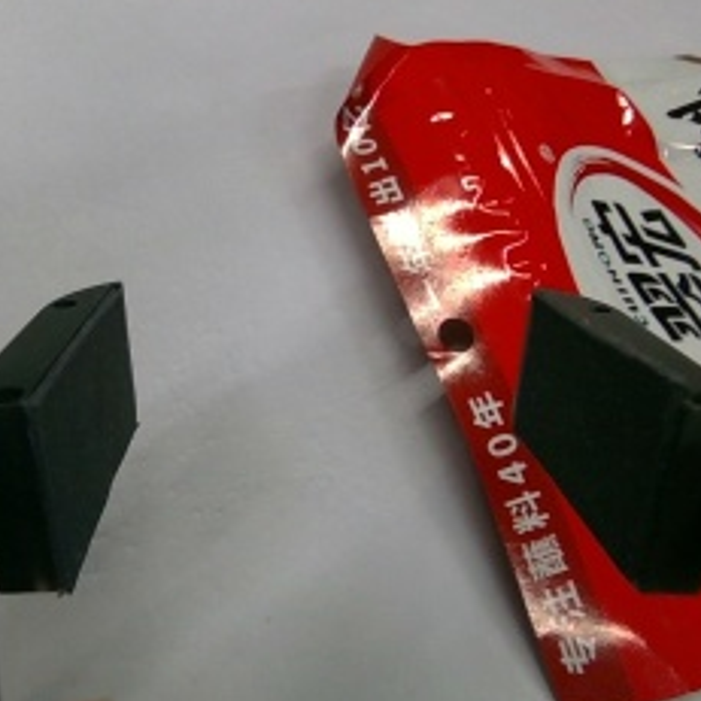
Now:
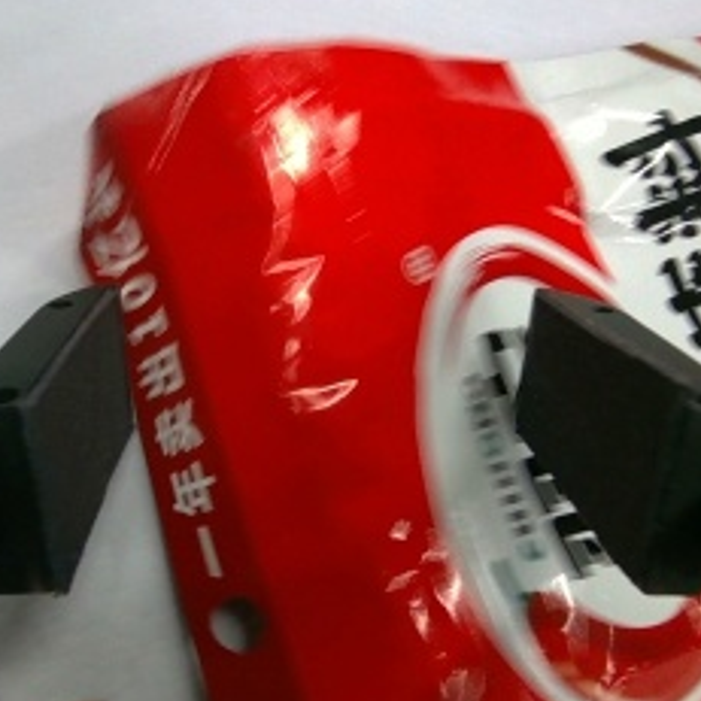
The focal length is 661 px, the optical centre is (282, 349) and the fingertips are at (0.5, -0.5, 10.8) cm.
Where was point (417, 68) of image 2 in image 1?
[533, 56]
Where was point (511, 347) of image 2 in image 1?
[613, 211]
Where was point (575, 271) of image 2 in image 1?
[654, 179]
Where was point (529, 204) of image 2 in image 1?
[615, 136]
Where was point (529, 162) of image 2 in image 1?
[614, 112]
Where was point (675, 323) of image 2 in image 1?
out of view
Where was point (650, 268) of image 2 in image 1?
out of view
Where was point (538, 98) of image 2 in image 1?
[616, 81]
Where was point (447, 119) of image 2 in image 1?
[554, 85]
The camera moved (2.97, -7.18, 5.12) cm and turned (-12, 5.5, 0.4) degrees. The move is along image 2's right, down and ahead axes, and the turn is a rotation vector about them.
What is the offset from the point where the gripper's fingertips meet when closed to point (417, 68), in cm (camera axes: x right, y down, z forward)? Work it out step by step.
Match in image 1: (533, 56)
Lens distortion: small
Corrected for the turn = (533, 56) rotated by (12, -5.5, -0.4) degrees = (486, -117)
Parallax in y = -117 - 68 = -185 px
Pixels from centre = -117 - 349 = -466 px
Depth = (focal length * move down - pixels from centre * move ahead) / parallax = (661 * (-7.18) - (-466) * 5.12) / (-185) = (-4745.98 - (-2385.92)) / (-185) = -2360.06 / (-185) = 12.8 cm
Right of the camera = (x - centre x) * depth / focal length = (417 - 282) * 12.8 / 661 = 2.6 cm
Down from the camera = (y - centre y) * depth / focal length = (68 - 349) * 12.8 / 661 = -5.4 cm
Offset = (right, down, depth) - fingertips = (2.6, -5.4, 12.8) - (0.5, -0.5, 10.8) = (2.1, -4.9, 2.0) cm
Between the fingers? no
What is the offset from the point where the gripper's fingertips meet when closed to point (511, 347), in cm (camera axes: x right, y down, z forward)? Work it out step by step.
Match in image 1: (613, 211)
Lens distortion: small
Corrected for the turn = (613, 211) rotated by (12, -5.5, -0.4) degrees = (555, 65)
Parallax in y = 65 - 347 = -282 px
Pixels from centre = 65 - 349 = -284 px
Depth = (focal length * move down - pixels from centre * move ahead) / parallax = (661 * (-7.18) - (-284) * 5.12) / (-282) = (-4745.98 - (-1454.08)) / (-282) = -3291.9 / (-282) = 11.7 cm
Right of the camera = (x - centre x) * depth / focal length = (511 - 282) * 11.7 / 661 = 4.1 cm
Down from the camera = (y - centre y) * depth / focal length = (347 - 349) * 11.7 / 661 = 0.0 cm
Offset = (right, down, depth) - fingertips = (4.1, 0.0, 11.7) - (0.5, -0.5, 10.8) = (3.6, 0.5, 0.9) cm
Between the fingers? maybe
